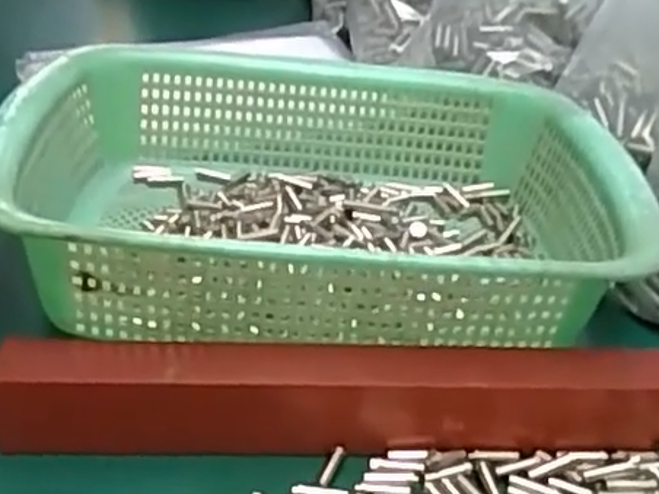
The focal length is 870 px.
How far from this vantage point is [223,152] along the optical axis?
53.5 centimetres

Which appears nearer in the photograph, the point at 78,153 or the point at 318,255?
the point at 318,255

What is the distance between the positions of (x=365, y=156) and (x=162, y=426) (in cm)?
25.3

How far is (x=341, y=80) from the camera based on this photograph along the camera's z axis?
52.1 cm

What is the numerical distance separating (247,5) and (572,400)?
2.162 ft

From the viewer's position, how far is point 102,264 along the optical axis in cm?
35.1

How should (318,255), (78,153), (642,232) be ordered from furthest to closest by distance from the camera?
(78,153)
(642,232)
(318,255)

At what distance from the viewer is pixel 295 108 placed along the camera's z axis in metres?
0.527

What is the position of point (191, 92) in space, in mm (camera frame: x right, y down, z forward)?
(-82, -91, 519)

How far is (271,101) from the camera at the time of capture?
0.526m

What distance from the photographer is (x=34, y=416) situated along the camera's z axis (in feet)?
1.085

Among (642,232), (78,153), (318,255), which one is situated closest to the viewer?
(318,255)

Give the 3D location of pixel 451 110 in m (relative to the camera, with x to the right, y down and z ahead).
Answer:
(0.073, -0.083, 0.529)

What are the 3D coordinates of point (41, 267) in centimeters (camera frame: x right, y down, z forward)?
(-11.5, 0.8, 34.8)

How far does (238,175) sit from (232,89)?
5.1cm

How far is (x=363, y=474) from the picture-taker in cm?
34.2

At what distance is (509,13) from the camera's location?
56.6 cm

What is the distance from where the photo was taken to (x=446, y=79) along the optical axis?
52.6 centimetres

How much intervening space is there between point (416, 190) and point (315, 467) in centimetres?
23.3

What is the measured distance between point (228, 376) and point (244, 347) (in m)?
0.018

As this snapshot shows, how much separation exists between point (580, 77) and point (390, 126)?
0.115 metres

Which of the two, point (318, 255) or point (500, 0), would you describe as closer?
point (318, 255)

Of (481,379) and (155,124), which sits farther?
(155,124)
